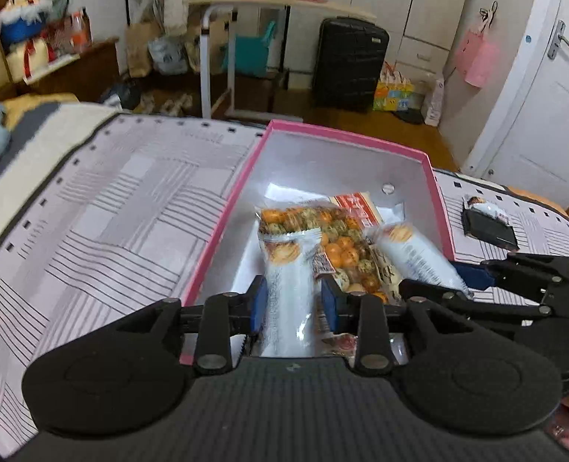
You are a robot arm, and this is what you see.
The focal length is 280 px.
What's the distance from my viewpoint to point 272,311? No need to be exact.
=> Along the camera's viewing axis, point 272,311 is 136 mm out.
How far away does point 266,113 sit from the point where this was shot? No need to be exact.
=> The range from the camera to point 266,113 is 1231 mm.
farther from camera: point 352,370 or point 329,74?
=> When point 352,370 and point 329,74 are compared by camera distance, the farther is point 329,74.
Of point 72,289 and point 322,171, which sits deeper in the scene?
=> Given point 72,289 and point 322,171, the farther one from the lens is point 322,171.
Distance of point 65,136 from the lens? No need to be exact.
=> In this image, the depth of point 65,136 is roughly 450 mm.
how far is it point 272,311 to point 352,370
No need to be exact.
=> A string stretched from point 272,311 to point 352,370 would measure 79 mm.
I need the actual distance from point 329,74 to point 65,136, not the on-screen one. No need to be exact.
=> Straight-line distance, point 329,74 to point 65,136: 1282 mm.
